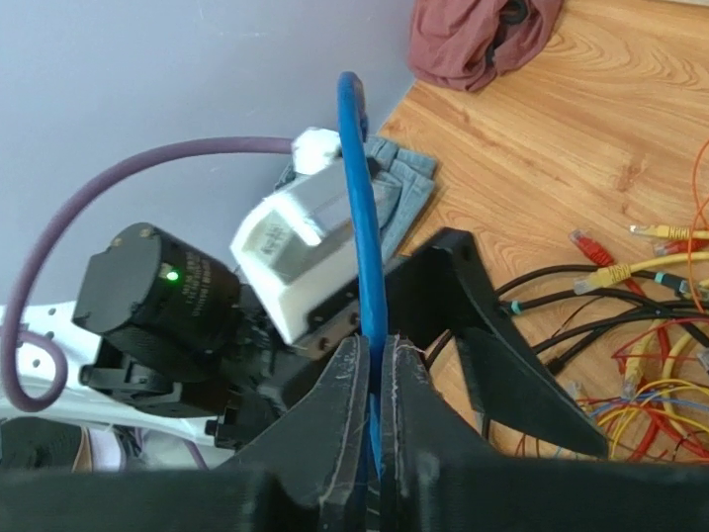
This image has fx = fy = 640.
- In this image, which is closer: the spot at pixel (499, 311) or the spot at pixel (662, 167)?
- the spot at pixel (499, 311)
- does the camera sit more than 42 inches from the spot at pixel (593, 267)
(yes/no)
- no
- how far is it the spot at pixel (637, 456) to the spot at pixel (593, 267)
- about 6.0 inches
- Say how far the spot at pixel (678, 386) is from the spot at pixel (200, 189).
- about 22.4 inches
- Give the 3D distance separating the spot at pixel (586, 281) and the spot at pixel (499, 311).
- about 8.4 inches
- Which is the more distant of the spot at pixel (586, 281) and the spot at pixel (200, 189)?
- the spot at pixel (200, 189)
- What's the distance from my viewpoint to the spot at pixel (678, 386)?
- about 17.4 inches
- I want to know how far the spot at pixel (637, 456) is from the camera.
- about 17.4 inches
